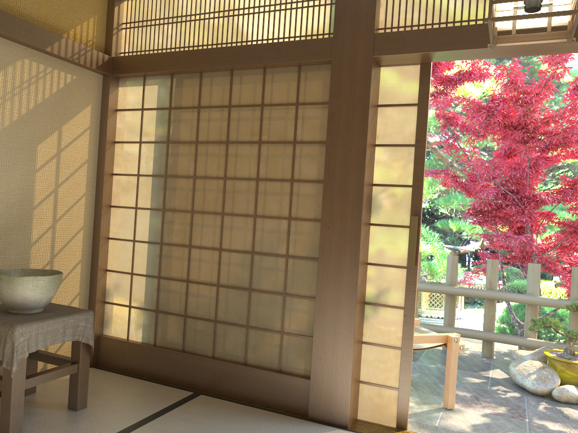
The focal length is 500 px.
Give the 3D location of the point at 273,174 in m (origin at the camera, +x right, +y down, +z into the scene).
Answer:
(-0.10, -0.28, 3.33)

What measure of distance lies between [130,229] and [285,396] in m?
1.70

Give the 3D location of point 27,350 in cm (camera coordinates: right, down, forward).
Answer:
(-136, 70, 260)

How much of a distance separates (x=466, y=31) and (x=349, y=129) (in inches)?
32.8

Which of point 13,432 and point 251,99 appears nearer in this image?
point 13,432

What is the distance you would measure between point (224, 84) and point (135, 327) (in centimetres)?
192

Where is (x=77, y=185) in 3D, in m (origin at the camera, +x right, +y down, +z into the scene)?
(-1.56, -0.23, 3.68)

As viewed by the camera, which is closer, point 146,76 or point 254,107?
point 254,107

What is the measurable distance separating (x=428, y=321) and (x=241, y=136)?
257 inches

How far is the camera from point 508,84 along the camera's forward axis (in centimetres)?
470

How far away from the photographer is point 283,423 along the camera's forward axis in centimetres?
299

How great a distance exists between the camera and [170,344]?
364 centimetres

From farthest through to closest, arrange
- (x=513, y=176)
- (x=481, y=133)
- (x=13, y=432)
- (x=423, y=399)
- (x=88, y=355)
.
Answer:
(x=513, y=176) > (x=481, y=133) > (x=423, y=399) > (x=88, y=355) > (x=13, y=432)

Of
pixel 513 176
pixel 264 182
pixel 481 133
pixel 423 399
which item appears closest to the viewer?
pixel 264 182

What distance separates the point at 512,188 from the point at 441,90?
154cm

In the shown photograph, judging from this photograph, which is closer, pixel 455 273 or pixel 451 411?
pixel 451 411

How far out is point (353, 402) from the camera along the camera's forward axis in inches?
121

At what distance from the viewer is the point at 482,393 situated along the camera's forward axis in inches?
161

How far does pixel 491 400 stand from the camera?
3950 millimetres

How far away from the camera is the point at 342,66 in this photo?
120 inches

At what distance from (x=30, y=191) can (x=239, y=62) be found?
1631 mm

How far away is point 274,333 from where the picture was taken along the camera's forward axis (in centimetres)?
330

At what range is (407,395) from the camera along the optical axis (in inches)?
119
